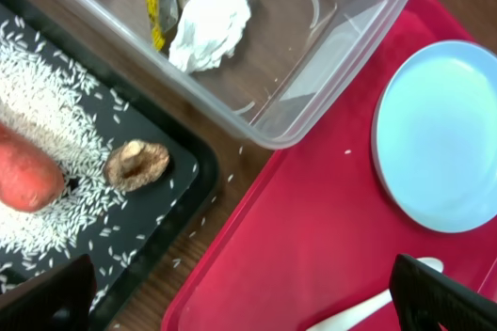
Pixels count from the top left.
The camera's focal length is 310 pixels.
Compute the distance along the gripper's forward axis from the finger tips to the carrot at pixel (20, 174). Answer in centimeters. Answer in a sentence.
The forward distance from the fingertips along the approach axis to the carrot at pixel (20, 174) is 9.3 centimetres.

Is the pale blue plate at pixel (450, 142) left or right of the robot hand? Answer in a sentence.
Relative to the gripper, the pale blue plate at pixel (450, 142) is on the right.

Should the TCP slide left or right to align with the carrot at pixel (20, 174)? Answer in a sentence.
In the photo, the carrot at pixel (20, 174) is found to the left of the gripper.

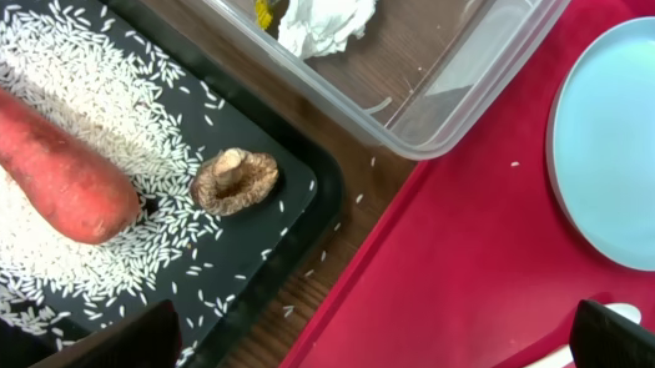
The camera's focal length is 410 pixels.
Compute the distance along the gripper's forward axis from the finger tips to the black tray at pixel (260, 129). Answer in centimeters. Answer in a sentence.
The forward distance from the fingertips along the approach axis to the black tray at pixel (260, 129) is 16.0 centimetres.

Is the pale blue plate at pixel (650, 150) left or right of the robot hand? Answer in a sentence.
Relative to the gripper, the pale blue plate at pixel (650, 150) is on the right.

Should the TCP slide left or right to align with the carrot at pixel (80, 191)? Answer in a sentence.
In the photo, the carrot at pixel (80, 191) is found to the left of the gripper.

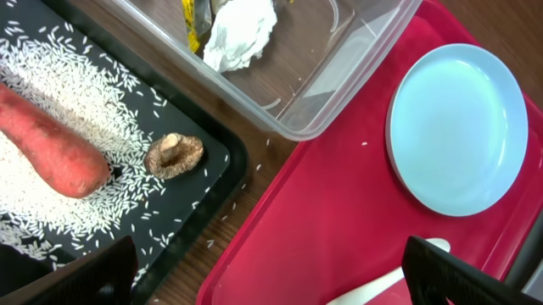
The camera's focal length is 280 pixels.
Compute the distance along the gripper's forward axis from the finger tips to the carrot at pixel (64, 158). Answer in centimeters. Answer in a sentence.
The forward distance from the fingertips along the approach axis to the carrot at pixel (64, 158) is 9.5 centimetres.

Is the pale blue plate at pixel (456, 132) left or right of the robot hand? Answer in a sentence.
Relative to the gripper, the pale blue plate at pixel (456, 132) is on the right.

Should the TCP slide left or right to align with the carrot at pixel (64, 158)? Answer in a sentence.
In the photo, the carrot at pixel (64, 158) is found to the left of the gripper.

